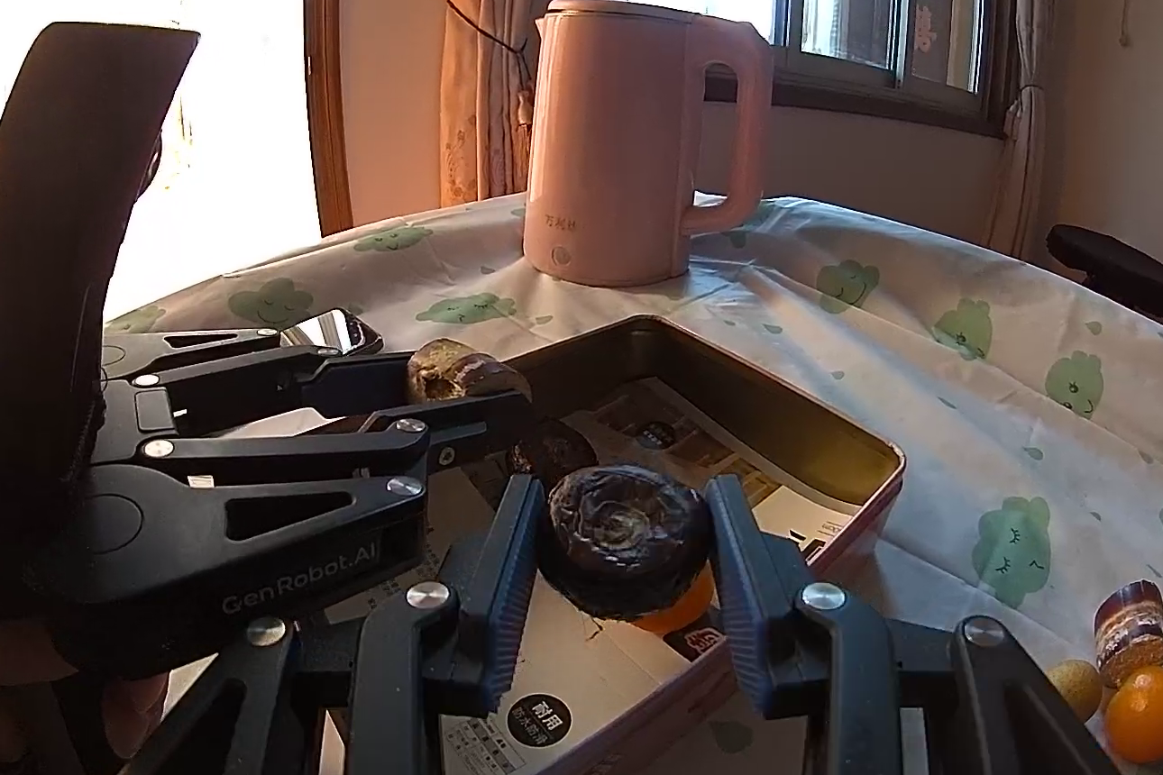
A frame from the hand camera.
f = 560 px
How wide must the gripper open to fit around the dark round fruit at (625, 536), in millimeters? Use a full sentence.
In reality, the dark round fruit at (625, 536) is 33 mm wide.
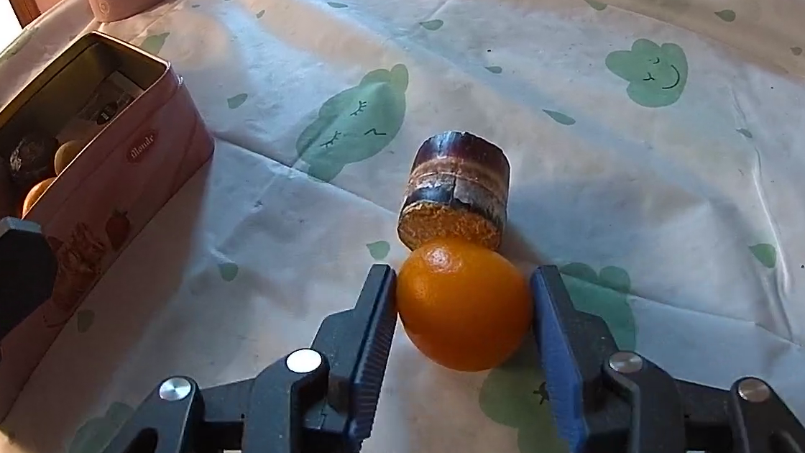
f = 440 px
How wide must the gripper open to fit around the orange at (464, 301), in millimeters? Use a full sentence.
In reality, the orange at (464, 301) is 37 mm wide.
